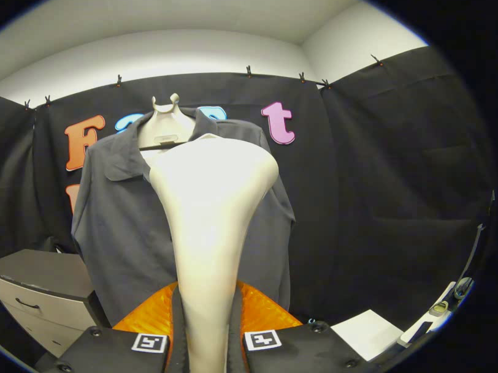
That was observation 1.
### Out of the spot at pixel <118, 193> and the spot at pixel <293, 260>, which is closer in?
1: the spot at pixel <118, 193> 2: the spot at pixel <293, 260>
1: the spot at pixel <118, 193>

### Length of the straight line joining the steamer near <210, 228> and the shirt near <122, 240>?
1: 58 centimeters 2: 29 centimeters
2: 29 centimeters

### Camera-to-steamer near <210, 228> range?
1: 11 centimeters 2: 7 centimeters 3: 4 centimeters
1: 11 centimeters

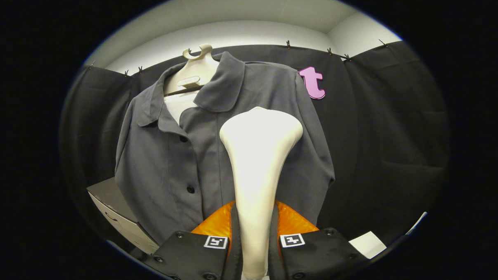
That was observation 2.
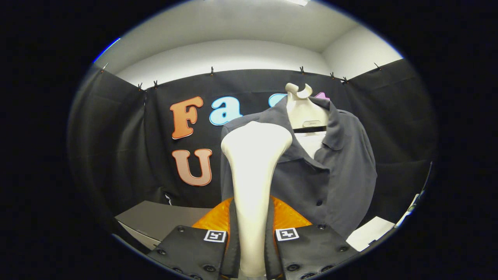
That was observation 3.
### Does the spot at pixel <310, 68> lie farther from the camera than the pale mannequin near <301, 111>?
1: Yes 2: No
1: Yes

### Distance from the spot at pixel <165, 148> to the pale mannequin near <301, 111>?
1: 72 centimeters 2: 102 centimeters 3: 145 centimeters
2: 102 centimeters

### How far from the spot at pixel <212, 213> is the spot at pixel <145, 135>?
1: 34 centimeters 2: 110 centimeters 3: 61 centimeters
2: 110 centimeters

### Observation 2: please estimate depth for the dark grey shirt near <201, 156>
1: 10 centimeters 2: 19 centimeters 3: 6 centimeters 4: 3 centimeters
2: 19 centimeters

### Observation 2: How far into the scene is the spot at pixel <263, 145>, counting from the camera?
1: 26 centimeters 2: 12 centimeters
2: 12 centimeters

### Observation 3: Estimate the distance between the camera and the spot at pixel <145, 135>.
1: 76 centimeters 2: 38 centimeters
1: 76 centimeters

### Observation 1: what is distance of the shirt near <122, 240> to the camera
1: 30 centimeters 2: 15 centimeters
1: 30 centimeters

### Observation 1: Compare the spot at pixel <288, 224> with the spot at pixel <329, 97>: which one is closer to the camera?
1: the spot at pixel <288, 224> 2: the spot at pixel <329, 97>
1: the spot at pixel <288, 224>

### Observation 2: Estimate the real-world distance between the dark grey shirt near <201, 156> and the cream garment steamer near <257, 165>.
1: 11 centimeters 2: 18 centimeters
1: 11 centimeters

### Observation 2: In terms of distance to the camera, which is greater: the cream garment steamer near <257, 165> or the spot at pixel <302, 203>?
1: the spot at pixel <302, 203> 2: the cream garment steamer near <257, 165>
1: the spot at pixel <302, 203>

